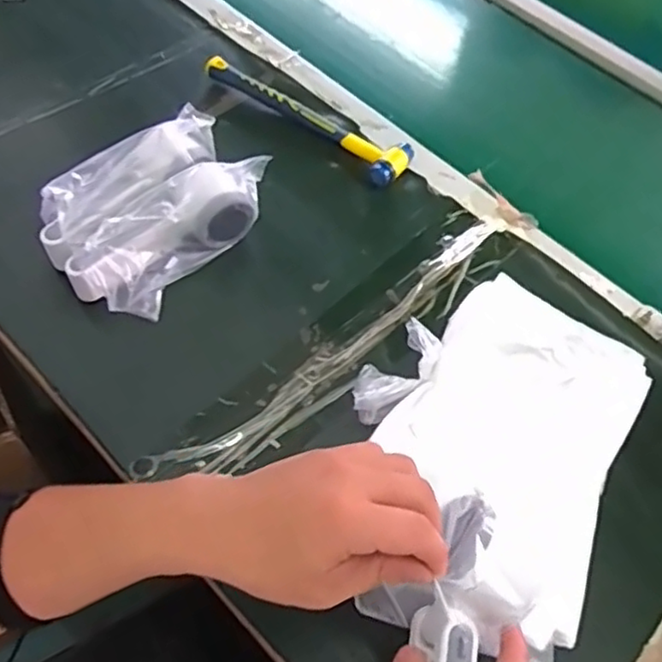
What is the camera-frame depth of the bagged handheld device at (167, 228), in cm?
55.8
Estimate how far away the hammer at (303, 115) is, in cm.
69.1
